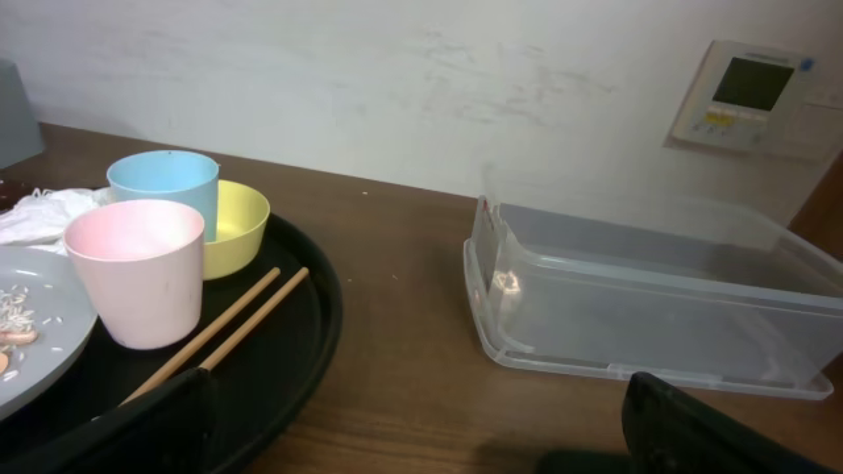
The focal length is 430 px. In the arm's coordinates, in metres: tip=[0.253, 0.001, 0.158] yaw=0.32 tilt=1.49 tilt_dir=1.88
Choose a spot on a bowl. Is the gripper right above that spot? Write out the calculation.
Bowl: pixel (244, 204)
Spot straight below the gripper: below the image
Offset right in the image: about -0.152 m
Offset up in the image: about 0.308 m
Image right, in the arm's axes = (cos(yaw), sin(yaw)) = (cos(0.32), sin(0.32)) = (0.949, 0.315)
Image up, in the arm's axes = (-sin(yaw), cos(yaw)) = (-0.315, 0.949)
Move = offset right * image right + offset up * image up = -0.152 * (0.949, 0.315) + 0.308 * (-0.315, 0.949) = (-0.241, 0.244) m
New position = tip + move = (0.253, 0.001) + (-0.241, 0.244) = (0.012, 0.245) m
Length of the move = sqrt((-0.241)^2 + 0.244^2) = 0.343 m
Lined up (within 0.02 m)? 0.343 >= 0.02, so no
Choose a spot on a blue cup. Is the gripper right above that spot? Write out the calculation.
Blue cup: pixel (153, 175)
Spot straight below the gripper: below the image
Offset right in the image: about -0.210 m
Offset up in the image: about 0.265 m
Image right, in the arm's axes = (cos(yaw), sin(yaw)) = (cos(0.32), sin(0.32)) = (0.949, 0.315)
Image up, in the arm's axes = (-sin(yaw), cos(yaw)) = (-0.315, 0.949)
Move = offset right * image right + offset up * image up = -0.210 * (0.949, 0.315) + 0.265 * (-0.315, 0.949) = (-0.283, 0.185) m
New position = tip + move = (0.253, 0.001) + (-0.283, 0.185) = (-0.030, 0.186) m
Length of the move = sqrt((-0.283)^2 + 0.185^2) = 0.338 m
Lined up (within 0.02 m)? 0.338 >= 0.02, so no
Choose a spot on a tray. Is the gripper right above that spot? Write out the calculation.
Tray: pixel (268, 375)
Spot straight below the gripper: below the image
Offset right in the image: about -0.077 m
Offset up in the image: about 0.140 m
Image right, in the arm's axes = (cos(yaw), sin(yaw)) = (cos(0.32), sin(0.32)) = (0.949, 0.315)
Image up, in the arm's axes = (-sin(yaw), cos(yaw)) = (-0.315, 0.949)
Move = offset right * image right + offset up * image up = -0.077 * (0.949, 0.315) + 0.140 * (-0.315, 0.949) = (-0.117, 0.109) m
New position = tip + move = (0.253, 0.001) + (-0.117, 0.109) = (0.136, 0.110) m
Length of the move = sqrt((-0.117)^2 + 0.109^2) = 0.160 m
Lined up (within 0.02 m)? 0.160 >= 0.02, so no
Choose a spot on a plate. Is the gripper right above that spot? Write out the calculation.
Plate: pixel (36, 270)
Spot straight below the gripper: below the image
Offset right in the image: about -0.270 m
Offset up in the image: about 0.200 m
Image right, in the arm's axes = (cos(yaw), sin(yaw)) = (cos(0.32), sin(0.32)) = (0.949, 0.315)
Image up, in the arm's axes = (-sin(yaw), cos(yaw)) = (-0.315, 0.949)
Move = offset right * image right + offset up * image up = -0.270 * (0.949, 0.315) + 0.200 * (-0.315, 0.949) = (-0.319, 0.105) m
New position = tip + move = (0.253, 0.001) + (-0.319, 0.105) = (-0.066, 0.106) m
Length of the move = sqrt((-0.319)^2 + 0.105^2) = 0.336 m
Lined up (within 0.02 m)? 0.336 >= 0.02, so no
